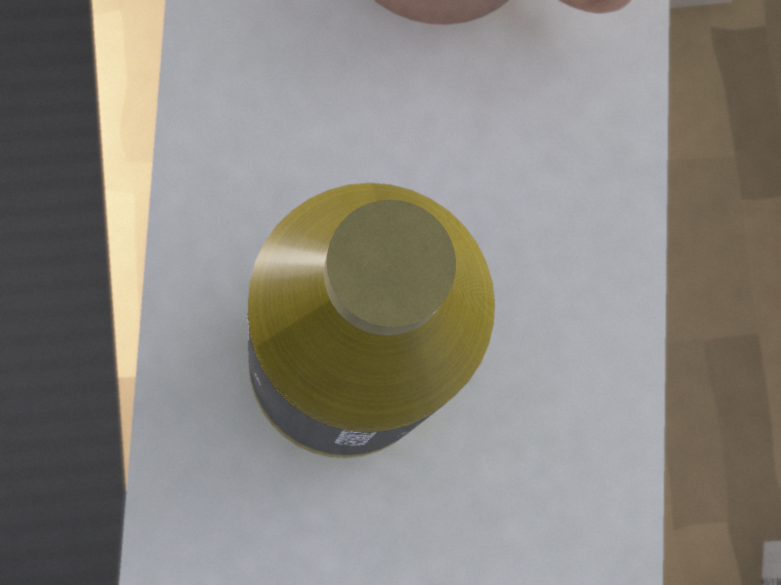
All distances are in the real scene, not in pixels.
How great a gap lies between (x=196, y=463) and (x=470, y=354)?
15.2cm

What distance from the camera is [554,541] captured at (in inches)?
19.81

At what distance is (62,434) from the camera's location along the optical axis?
185.7cm

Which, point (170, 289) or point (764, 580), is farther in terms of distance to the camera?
point (764, 580)

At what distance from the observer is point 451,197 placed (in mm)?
522

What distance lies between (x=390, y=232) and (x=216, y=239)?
187 mm

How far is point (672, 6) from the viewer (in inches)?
49.84

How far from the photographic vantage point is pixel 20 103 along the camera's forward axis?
75.97 inches

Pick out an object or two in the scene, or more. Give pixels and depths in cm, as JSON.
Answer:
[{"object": "bottle", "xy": [365, 317], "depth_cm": 33.1}]

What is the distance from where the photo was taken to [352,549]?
496mm

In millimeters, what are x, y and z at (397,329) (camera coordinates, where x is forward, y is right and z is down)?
(335, 2, 8)

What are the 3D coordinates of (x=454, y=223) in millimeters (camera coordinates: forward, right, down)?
(387, 17, -18)

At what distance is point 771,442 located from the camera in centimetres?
121.1

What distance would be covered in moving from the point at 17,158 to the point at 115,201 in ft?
2.544

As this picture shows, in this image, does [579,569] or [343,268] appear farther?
[579,569]

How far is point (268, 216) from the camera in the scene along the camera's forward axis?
0.514m

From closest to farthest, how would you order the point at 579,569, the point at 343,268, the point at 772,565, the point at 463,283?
1. the point at 343,268
2. the point at 463,283
3. the point at 579,569
4. the point at 772,565

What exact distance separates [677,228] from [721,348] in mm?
109
